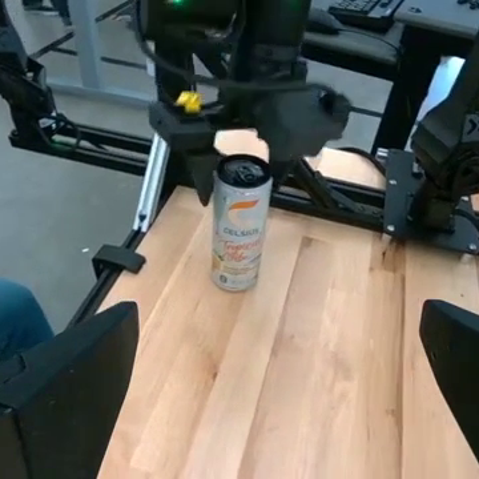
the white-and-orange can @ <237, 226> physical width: 55 mm
